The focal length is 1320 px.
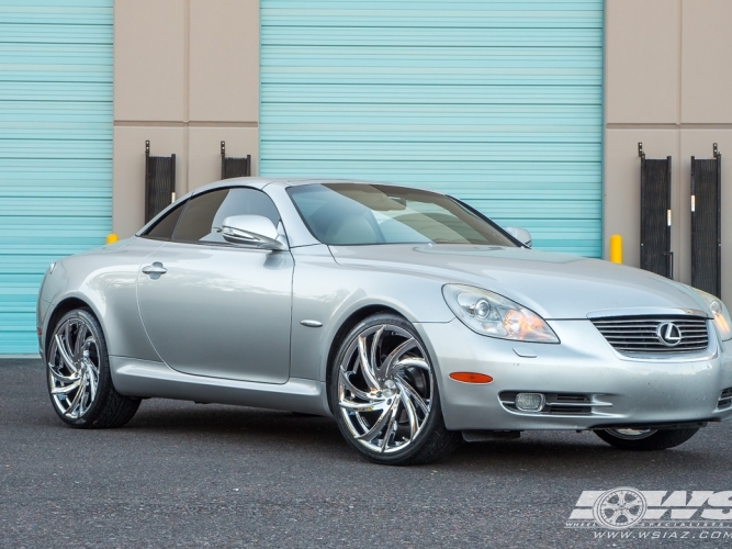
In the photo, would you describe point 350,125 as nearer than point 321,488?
No

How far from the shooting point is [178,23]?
13.9 m

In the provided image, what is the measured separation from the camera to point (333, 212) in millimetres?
6600

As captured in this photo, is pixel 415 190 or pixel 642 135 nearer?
pixel 415 190

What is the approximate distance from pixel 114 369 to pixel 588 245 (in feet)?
25.9

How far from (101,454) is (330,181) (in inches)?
73.9

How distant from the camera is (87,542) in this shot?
410 cm

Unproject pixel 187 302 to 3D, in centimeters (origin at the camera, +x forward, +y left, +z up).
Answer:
(672, 91, -14)

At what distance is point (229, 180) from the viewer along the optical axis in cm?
724

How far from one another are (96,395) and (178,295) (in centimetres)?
84

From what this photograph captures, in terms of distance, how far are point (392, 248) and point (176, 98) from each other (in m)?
8.12

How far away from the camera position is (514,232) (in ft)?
23.5

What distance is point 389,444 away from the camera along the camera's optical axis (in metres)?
5.70

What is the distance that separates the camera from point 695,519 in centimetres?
447

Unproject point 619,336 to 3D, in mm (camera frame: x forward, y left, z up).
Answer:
(5393, -1038, -254)

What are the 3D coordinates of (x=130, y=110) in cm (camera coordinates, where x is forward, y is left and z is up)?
(1384, 247, 172)

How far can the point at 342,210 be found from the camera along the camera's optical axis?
6.62m

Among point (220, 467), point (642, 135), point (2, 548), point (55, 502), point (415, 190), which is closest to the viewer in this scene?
point (2, 548)

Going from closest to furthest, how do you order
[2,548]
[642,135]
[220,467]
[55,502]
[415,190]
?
[2,548], [55,502], [220,467], [415,190], [642,135]

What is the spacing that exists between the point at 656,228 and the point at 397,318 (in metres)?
8.66

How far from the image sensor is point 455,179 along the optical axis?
1409 cm

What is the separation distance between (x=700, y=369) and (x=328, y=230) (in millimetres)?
1958

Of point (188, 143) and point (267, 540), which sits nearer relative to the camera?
point (267, 540)
